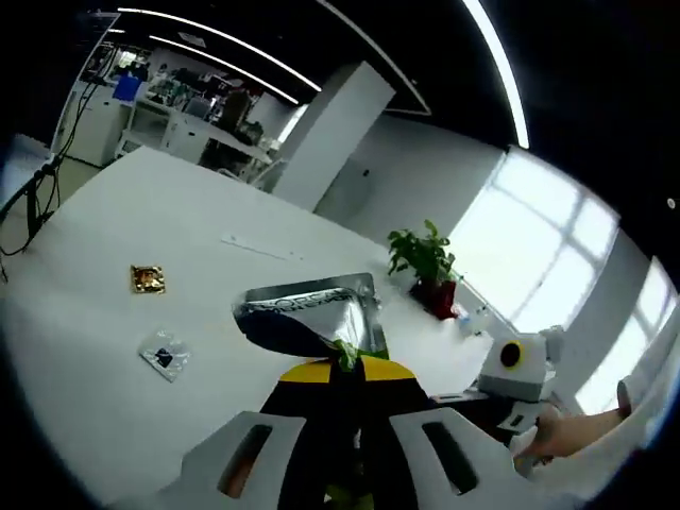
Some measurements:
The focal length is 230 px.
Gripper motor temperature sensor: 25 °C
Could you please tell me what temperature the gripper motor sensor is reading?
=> The gripper motor temperature sensor is reading 25 °C.
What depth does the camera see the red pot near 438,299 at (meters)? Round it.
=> 1.1 m
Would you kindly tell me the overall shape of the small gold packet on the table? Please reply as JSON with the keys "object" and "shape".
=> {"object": "small gold packet", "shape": "roughly square"}
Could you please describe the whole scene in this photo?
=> A gripper with black and yellow fingertips is reaching over a white table, where a shiny silver pouch, a small gold packet and a small clear bag are lying. A leafy green plant stands further back near bright windows, and a person's hand is visible at the right. Behind the table is a cluttered work area under a dark ceiling with long strip lights.
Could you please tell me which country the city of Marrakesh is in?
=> Marrakesh is in Morocco.
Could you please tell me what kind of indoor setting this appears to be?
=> It appears to be an office or workshop-like room with desks and large windows.
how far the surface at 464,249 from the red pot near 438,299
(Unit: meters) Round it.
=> 1.6 m
